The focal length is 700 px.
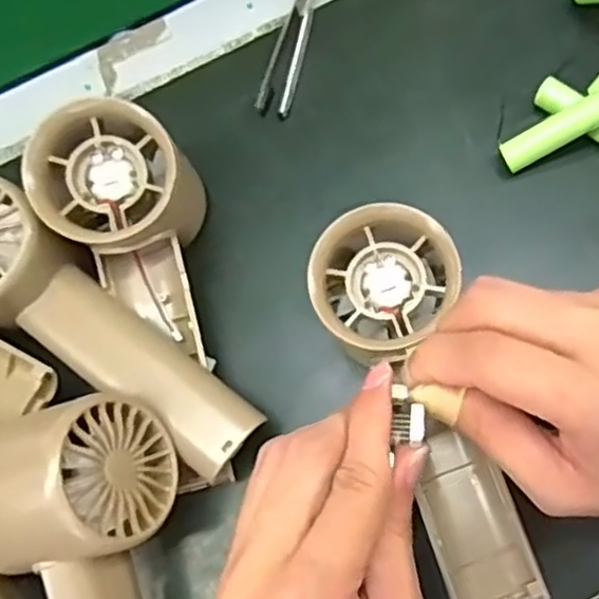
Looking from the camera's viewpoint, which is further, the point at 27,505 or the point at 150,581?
the point at 150,581

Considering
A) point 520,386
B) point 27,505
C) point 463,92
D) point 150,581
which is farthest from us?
point 463,92

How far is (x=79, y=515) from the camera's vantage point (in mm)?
243

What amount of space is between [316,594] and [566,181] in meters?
0.22

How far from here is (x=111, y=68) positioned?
37.4cm

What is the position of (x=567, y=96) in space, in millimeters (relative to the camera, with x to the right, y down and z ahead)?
(124, -94, 309)

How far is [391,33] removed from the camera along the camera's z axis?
350 millimetres

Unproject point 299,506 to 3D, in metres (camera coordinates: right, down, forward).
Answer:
(0.001, 0.062, 0.210)

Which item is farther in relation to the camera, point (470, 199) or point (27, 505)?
point (470, 199)

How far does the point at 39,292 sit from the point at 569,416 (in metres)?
0.22

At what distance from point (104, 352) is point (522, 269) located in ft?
0.61

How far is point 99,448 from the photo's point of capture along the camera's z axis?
25.5cm

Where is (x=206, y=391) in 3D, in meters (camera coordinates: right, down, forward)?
(-0.035, 0.037, 0.290)

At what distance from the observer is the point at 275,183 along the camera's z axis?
1.110 ft

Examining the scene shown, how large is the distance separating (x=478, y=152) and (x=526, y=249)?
0.167 ft

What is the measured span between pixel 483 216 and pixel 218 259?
124 mm

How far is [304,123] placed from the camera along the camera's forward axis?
1.129 ft

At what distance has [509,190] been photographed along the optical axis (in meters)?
0.32

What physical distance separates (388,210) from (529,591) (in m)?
0.15

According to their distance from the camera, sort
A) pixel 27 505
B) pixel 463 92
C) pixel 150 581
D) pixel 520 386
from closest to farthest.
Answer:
pixel 520 386 < pixel 27 505 < pixel 150 581 < pixel 463 92

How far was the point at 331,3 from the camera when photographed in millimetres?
362

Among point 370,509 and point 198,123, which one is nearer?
point 370,509

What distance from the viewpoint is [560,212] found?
319 millimetres
